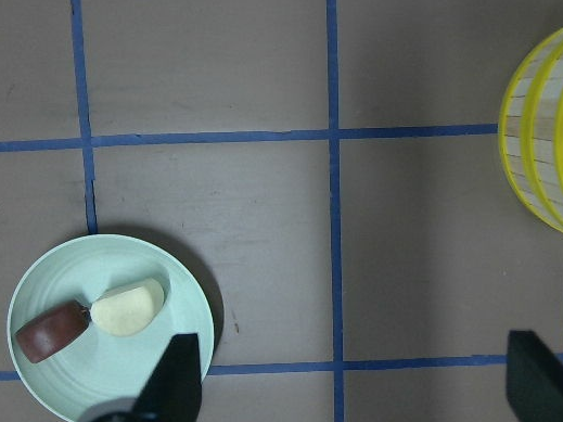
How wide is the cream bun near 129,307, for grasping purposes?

0.044m

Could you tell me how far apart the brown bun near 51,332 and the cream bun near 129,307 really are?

0.077m

